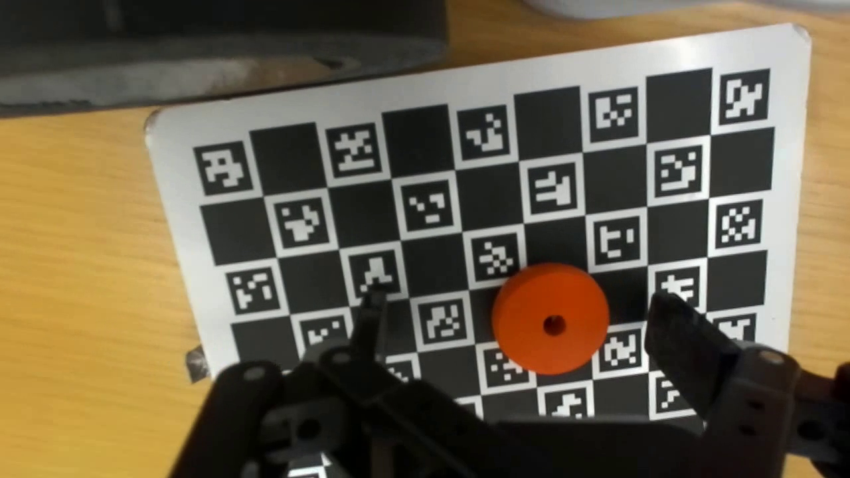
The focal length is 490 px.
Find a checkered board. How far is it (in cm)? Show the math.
Location: (425, 259)
Edge pixels: (188, 295), (797, 213)
Size in pixels = √((797 - 188)² + (295 - 213)²) = 614 px
Physical size ≈ 20.0 cm
Depth = focal length · physical size / size in pixels = 490 · 20.0 / 614 = 16.0 cm
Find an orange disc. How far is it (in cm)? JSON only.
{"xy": [550, 318], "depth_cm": 16.4}
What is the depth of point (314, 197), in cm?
15.2
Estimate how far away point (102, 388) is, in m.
0.193
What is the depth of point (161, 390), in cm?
19.2
